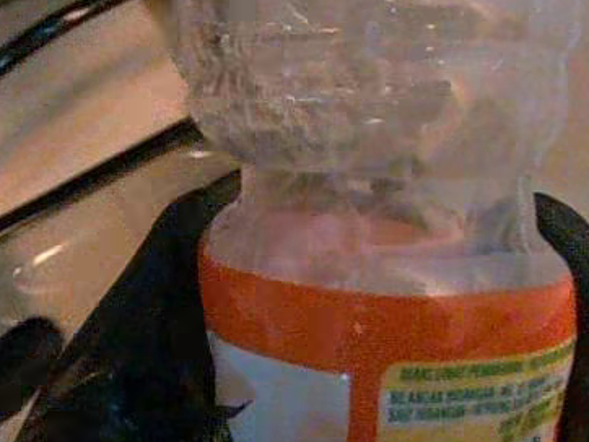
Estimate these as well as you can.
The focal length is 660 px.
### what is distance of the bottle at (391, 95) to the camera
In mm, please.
65 millimetres

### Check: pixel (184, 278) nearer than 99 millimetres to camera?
yes

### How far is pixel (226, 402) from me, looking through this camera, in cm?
6.7 centimetres

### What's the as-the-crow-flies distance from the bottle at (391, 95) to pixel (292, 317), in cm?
2.4 centimetres

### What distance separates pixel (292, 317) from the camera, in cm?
6.1 centimetres

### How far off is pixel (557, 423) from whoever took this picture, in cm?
6.6 centimetres

